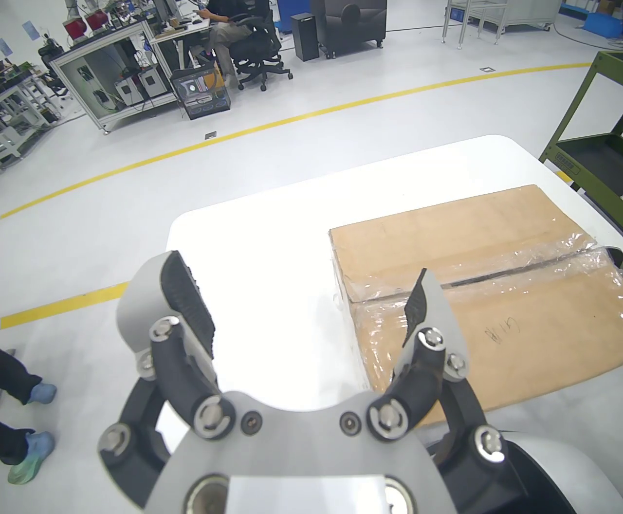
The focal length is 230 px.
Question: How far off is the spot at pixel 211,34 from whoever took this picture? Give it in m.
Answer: 2.51 m

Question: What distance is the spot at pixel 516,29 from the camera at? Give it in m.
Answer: 3.03 m

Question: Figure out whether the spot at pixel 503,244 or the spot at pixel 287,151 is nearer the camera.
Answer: The spot at pixel 503,244

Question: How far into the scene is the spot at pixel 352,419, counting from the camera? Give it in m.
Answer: 0.06 m

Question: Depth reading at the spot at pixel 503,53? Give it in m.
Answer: 2.51 m

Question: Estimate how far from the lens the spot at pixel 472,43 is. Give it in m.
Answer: 2.77 m

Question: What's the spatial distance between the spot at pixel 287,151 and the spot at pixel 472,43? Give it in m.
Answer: 3.20 m

